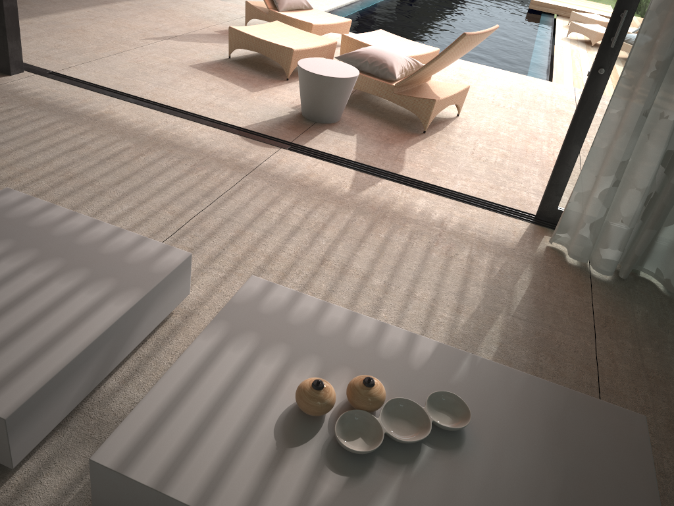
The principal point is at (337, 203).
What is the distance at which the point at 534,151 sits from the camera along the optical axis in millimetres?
4672

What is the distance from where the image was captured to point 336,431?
1.62m

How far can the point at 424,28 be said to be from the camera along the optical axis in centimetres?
1001

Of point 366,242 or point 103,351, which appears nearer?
point 103,351

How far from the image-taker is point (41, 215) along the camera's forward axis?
233cm

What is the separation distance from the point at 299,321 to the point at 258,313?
15cm

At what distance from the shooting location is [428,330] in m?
2.49

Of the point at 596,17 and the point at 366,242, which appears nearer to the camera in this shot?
the point at 366,242

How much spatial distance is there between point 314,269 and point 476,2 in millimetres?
12574

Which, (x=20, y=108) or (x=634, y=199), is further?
(x=20, y=108)

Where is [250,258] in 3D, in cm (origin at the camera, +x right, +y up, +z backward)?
(-41, -26, -274)

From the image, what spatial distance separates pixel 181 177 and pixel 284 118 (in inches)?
51.6

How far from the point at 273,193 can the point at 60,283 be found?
149 cm

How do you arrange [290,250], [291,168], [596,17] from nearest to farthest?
1. [290,250]
2. [291,168]
3. [596,17]

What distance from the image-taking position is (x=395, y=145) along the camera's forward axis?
169 inches

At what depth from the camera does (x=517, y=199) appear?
383cm

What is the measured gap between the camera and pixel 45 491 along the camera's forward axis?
5.31ft

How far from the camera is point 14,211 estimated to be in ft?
7.63

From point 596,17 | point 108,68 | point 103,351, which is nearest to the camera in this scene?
point 103,351

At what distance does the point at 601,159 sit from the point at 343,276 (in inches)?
58.6

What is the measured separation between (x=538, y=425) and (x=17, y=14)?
422 cm

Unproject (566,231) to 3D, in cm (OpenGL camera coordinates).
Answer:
(129, -15, -327)

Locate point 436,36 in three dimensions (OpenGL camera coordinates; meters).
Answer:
(1.64, 2.75, -9.54)
